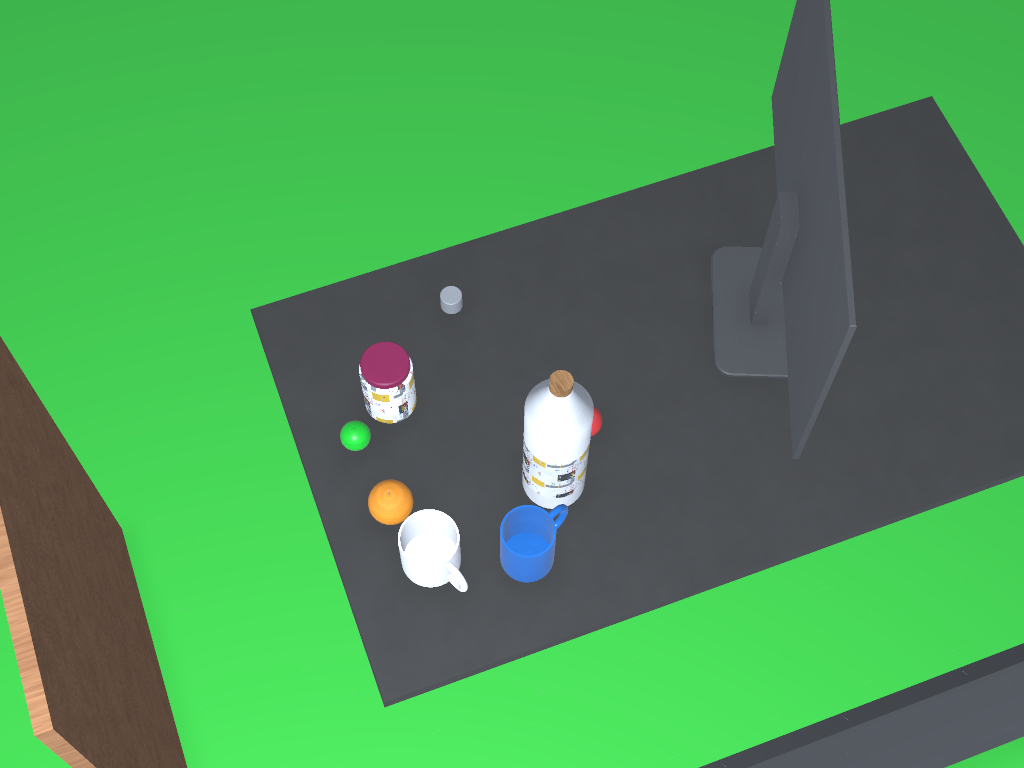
<question>Compute the depth of the cylinder seen at (451, 299) in camera coordinates. [feet]</question>
<answer>7.2</answer>
<question>Compute the depth of the surface at (26, 356) in camera coordinates. [feet]</question>
<answer>9.5</answer>
<question>Compute the depth of the surface at (443, 290) in camera coordinates. [feet]</question>
<answer>7.3</answer>
<question>Compute the depth of the mug seen at (529, 540) in camera coordinates. [feet]</question>
<answer>6.8</answer>
<question>Compute the depth of the monitor seen at (794, 241) in camera coordinates. [feet]</question>
<answer>6.6</answer>
